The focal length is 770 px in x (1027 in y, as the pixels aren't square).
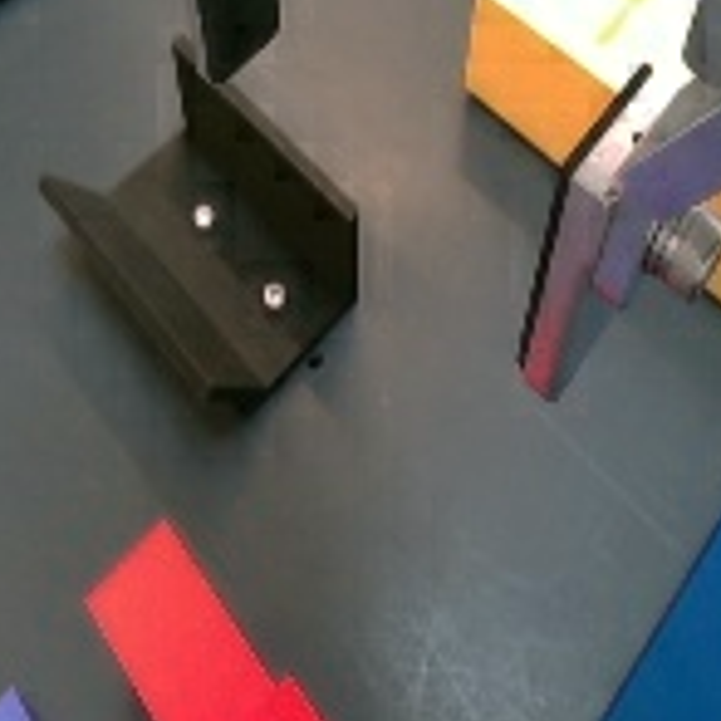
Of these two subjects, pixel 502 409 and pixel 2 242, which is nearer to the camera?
pixel 502 409

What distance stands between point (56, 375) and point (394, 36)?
23.4 centimetres

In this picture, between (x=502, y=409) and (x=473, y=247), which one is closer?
(x=502, y=409)

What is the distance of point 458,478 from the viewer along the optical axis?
12.70 inches

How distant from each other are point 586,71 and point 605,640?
7.43 inches

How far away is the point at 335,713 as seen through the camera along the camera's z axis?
0.282 m

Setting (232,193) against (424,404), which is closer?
(424,404)

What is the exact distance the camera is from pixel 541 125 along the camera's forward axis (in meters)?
0.388

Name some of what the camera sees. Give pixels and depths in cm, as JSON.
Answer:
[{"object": "dark fixture", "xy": [208, 242], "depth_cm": 36.4}, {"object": "yellow board", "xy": [571, 36], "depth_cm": 35.7}]

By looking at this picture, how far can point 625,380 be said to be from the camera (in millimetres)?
345

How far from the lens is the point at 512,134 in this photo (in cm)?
40.6

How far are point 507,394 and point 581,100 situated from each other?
0.371 ft

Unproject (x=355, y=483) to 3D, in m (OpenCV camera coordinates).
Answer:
(-0.002, 0.038, 0.320)

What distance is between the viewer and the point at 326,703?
0.283m

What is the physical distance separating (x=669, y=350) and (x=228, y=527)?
0.675 ft

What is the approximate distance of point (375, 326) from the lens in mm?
353

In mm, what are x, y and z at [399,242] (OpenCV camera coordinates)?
(19, -43, 374)

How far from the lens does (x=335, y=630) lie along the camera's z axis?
11.60 inches
